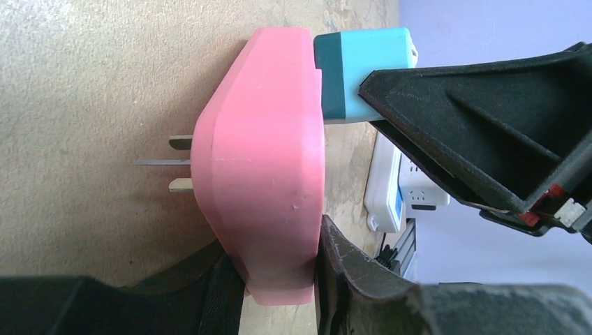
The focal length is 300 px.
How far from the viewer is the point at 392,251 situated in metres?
0.404

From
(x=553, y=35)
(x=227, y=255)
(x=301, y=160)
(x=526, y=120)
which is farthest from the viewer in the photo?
(x=553, y=35)

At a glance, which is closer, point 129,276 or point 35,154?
point 35,154

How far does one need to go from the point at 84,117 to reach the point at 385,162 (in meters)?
0.329

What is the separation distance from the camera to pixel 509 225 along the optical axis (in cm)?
13.7

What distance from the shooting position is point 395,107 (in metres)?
0.130

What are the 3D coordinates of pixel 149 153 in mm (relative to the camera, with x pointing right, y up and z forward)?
(-60, 6, 118)

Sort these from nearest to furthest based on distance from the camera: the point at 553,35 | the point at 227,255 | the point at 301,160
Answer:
the point at 301,160 < the point at 227,255 < the point at 553,35

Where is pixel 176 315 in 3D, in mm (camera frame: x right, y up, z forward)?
(-24, -28, 56)

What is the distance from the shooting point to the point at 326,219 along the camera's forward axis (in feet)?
0.456

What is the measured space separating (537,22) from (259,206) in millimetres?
658

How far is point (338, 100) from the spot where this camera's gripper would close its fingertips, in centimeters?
6.2

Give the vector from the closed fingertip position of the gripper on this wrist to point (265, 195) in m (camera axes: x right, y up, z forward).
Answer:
(-0.001, 0.018, -0.074)

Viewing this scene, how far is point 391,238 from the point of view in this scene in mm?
478

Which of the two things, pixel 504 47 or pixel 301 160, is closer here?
pixel 301 160

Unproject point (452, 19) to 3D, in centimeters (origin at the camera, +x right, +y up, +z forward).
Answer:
(29.2, 29.0, 57.1)

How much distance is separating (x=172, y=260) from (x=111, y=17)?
0.096 meters

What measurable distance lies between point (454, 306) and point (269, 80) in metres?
0.078

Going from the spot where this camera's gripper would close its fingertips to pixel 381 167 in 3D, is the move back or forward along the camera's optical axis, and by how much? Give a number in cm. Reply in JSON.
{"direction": "forward", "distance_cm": 22.5}

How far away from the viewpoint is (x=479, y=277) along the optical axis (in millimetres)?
598

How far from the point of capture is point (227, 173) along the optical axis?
2.80 inches

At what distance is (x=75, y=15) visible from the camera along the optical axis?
0.313 ft

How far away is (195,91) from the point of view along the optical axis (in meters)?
0.138

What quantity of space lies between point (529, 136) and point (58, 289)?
0.150m

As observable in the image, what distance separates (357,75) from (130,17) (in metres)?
0.094

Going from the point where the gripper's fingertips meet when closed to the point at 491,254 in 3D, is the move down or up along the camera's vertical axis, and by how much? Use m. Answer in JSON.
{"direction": "down", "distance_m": 0.141}

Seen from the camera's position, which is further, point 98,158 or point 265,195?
point 98,158
